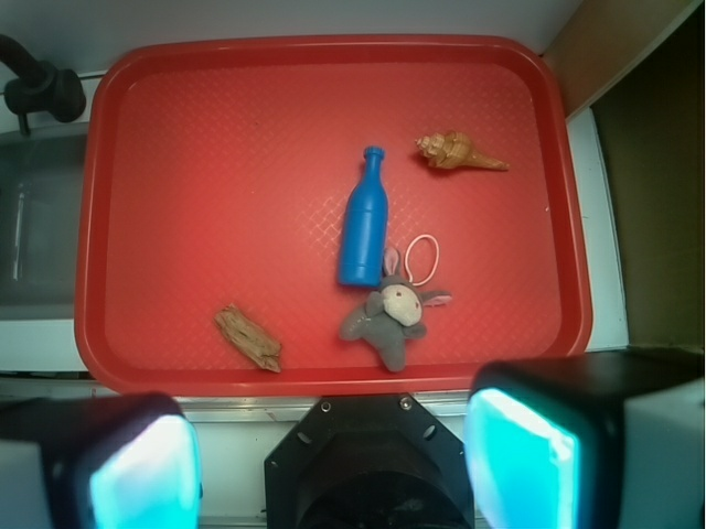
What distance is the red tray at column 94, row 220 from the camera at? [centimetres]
27.9

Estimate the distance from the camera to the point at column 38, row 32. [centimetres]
26.9

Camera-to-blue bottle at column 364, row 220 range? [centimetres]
26.8

